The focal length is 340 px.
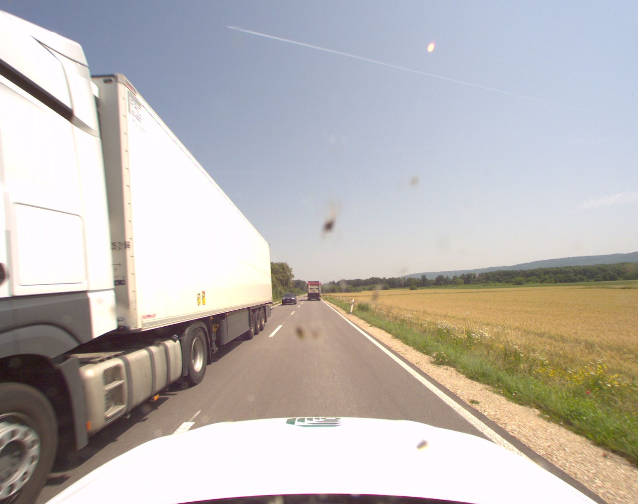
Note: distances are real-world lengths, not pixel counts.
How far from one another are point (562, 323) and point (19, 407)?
1637 cm

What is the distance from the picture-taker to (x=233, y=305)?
8.25 m

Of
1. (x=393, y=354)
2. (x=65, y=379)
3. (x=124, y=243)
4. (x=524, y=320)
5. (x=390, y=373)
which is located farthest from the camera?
(x=524, y=320)

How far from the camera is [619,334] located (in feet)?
34.3

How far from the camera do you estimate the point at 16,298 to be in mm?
2275

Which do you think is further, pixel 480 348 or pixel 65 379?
pixel 480 348

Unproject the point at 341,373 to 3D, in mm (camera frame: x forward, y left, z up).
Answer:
(6103, -425, -2266)

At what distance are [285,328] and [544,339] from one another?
9.19 m

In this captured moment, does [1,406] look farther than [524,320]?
No

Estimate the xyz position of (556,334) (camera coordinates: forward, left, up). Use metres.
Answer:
(10.45, -7.40, -2.55)

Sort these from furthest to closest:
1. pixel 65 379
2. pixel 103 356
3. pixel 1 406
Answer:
pixel 103 356
pixel 65 379
pixel 1 406

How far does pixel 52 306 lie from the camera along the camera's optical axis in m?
2.57

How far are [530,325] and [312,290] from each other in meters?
49.6

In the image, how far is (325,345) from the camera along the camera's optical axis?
939cm

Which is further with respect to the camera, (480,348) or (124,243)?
(480,348)

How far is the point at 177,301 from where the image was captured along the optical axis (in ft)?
15.8

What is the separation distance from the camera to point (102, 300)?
3231 millimetres

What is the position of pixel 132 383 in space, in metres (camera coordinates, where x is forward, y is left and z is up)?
(3.67, 2.16, -1.50)

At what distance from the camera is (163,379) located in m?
4.30

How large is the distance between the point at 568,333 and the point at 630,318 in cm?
632

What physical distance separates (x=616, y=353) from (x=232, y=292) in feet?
29.8

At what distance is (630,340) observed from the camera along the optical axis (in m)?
8.82

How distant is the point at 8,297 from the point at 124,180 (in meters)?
2.01
